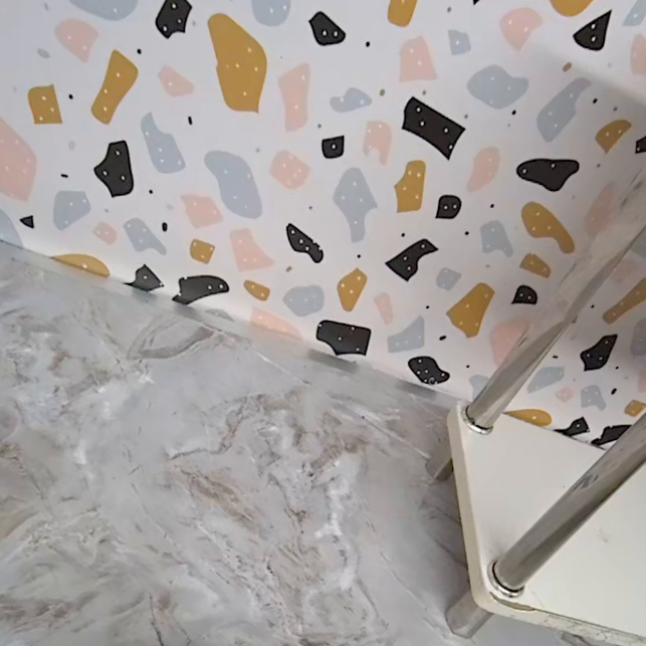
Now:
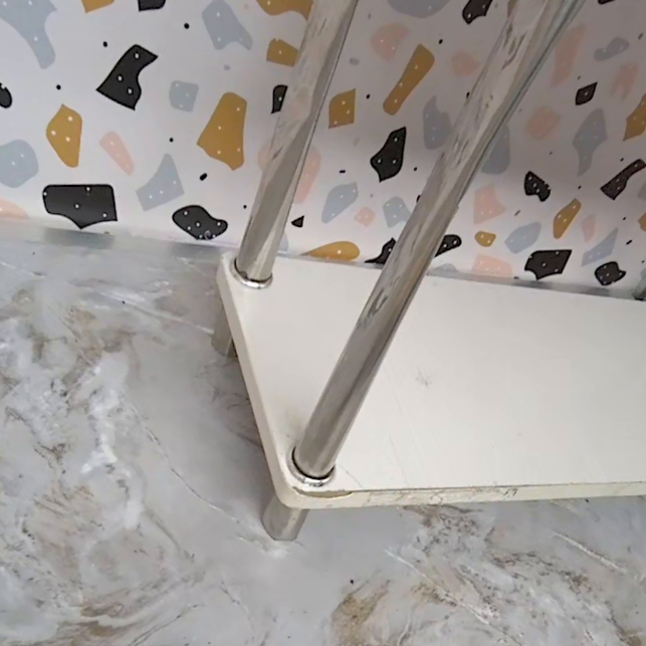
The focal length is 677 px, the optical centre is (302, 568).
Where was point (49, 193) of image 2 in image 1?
[323, 325]
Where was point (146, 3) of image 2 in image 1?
[442, 214]
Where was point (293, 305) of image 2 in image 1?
[508, 453]
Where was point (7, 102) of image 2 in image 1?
[318, 259]
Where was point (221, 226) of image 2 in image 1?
[443, 376]
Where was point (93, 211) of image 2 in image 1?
[350, 344]
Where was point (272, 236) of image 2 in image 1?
[504, 398]
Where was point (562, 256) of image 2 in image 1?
out of view
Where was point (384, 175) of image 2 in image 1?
[589, 366]
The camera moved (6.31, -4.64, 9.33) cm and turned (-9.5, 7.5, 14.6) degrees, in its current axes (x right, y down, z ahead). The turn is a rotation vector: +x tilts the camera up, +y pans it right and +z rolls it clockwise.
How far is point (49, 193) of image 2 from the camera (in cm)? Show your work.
Same point in image 1: (323, 325)
Lens distortion: small, but non-square pixels can throw off triangulation
Estimated depth ≈ 52.8 cm
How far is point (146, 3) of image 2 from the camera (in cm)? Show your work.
Same point in image 1: (442, 214)
Lens distortion: small, but non-square pixels can throw off triangulation
Estimated depth ≈ 44.7 cm
